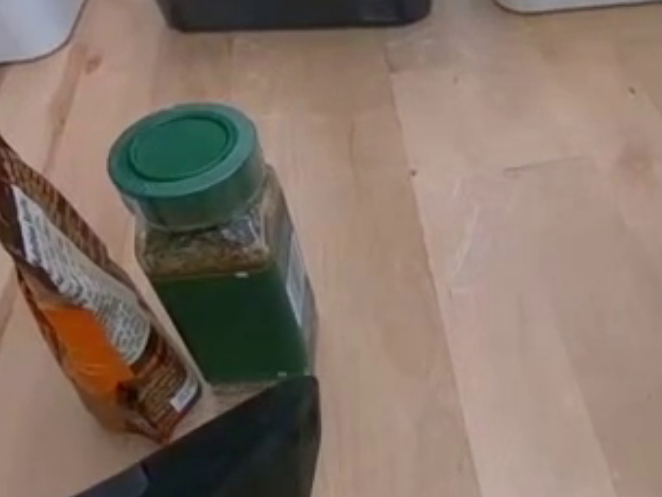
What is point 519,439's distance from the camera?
0.251 m

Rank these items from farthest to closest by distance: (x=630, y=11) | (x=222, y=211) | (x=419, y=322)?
(x=630, y=11) > (x=419, y=322) > (x=222, y=211)

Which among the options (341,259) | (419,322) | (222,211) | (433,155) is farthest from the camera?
(433,155)

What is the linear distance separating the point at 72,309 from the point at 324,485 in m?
0.104

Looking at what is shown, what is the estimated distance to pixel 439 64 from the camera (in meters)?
0.427

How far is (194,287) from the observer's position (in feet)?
0.786

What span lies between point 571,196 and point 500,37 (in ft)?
0.494

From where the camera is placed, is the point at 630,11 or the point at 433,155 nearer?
the point at 433,155

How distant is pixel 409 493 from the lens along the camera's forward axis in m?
0.245

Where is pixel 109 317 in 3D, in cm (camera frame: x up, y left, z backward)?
(-2.2, 6.8, -23.7)

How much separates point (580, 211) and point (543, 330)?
0.244 feet

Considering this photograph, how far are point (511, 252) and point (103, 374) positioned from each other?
0.572 feet

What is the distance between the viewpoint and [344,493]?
0.821ft

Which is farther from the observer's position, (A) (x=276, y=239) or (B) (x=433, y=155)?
(B) (x=433, y=155)

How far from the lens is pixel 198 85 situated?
0.447 meters

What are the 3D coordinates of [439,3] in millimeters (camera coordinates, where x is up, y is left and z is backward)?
(165, -74, -478)

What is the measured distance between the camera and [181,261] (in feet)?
0.759

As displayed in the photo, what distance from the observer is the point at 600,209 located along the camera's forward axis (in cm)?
32.4

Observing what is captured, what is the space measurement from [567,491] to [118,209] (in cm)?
25.8

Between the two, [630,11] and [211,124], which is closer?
[211,124]

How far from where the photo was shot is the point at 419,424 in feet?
0.864

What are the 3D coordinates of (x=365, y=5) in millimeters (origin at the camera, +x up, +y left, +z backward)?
(153, -24, -454)

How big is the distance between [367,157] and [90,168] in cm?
14.9
